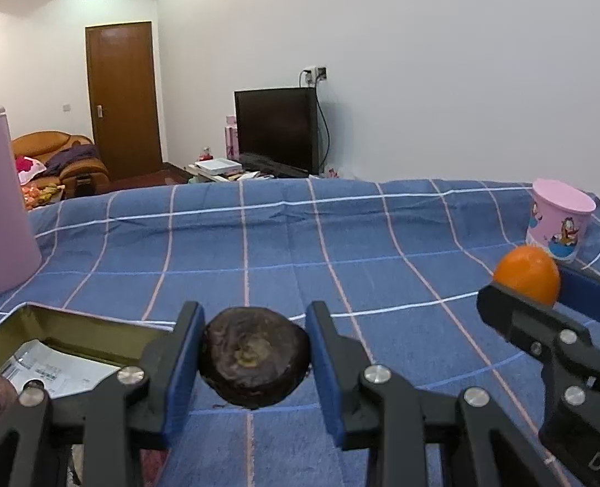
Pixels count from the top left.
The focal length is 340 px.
[request] Give a pixel on a dark fruit, and its distance along the optical axis in meters.
[reply] (x=254, y=359), 0.099 m
